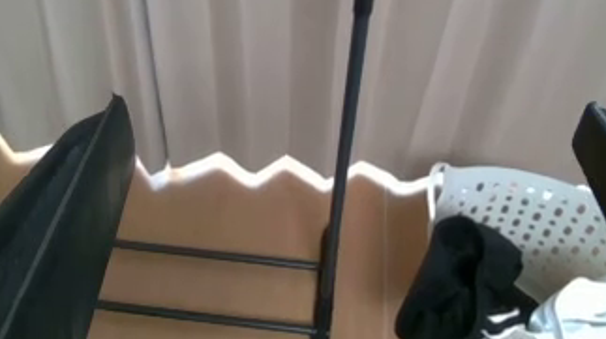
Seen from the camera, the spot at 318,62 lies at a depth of 1.35 meters.
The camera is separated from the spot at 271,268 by 1.41 meters.
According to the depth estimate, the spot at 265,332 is 1.30 meters from the camera.
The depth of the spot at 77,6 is 1.28 meters.
